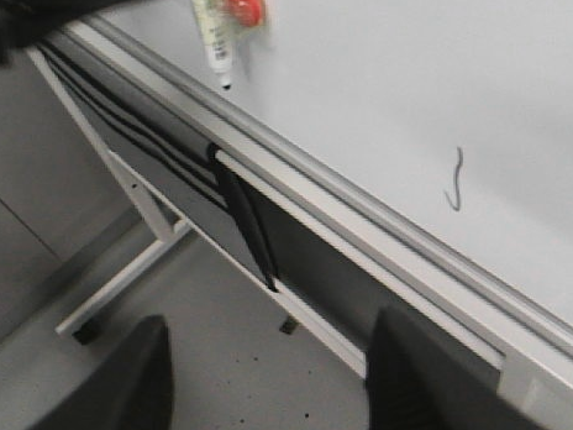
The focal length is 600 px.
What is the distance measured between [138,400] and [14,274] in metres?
1.256

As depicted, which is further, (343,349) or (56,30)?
(343,349)

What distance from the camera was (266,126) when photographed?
15.98 inches

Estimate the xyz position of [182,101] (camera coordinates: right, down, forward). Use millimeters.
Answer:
(-88, -95, 505)

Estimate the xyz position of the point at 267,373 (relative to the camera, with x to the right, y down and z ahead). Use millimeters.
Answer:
(-37, 307, 1187)

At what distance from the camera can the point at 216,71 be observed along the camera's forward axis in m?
0.325

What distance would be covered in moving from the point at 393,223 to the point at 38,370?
0.899 ft

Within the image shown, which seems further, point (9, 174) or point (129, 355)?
point (9, 174)

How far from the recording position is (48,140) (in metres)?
1.079

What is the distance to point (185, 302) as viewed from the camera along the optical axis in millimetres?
1306

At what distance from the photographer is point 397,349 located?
9.7cm

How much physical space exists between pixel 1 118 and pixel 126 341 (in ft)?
3.319

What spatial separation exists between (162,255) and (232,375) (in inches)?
12.44

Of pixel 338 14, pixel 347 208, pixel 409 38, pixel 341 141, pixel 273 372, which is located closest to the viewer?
pixel 409 38

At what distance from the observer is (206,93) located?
1.443 ft

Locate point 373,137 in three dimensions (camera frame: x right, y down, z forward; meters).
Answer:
(0.044, -0.039, 0.305)

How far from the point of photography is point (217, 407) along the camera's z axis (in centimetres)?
116.9

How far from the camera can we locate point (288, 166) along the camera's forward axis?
44.1 cm

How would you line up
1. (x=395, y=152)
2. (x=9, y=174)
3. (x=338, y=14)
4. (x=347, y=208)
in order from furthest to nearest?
(x=9, y=174)
(x=347, y=208)
(x=395, y=152)
(x=338, y=14)

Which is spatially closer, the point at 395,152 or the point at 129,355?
the point at 129,355

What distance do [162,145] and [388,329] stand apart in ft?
1.892

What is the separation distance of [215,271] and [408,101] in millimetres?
1105

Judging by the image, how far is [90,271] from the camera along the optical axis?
1.353 m
